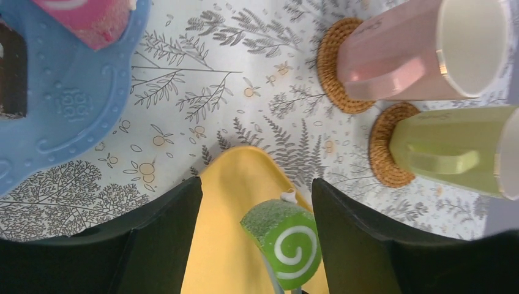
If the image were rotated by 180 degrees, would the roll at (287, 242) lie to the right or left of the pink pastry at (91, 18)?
left

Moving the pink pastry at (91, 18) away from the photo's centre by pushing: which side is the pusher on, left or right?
right

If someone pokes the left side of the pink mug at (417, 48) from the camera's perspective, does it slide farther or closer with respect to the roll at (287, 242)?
farther

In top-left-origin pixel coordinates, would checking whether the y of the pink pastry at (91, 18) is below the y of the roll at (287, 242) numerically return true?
yes

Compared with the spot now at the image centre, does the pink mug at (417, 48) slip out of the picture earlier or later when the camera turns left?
earlier

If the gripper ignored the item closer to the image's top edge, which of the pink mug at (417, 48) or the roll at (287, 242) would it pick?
the roll

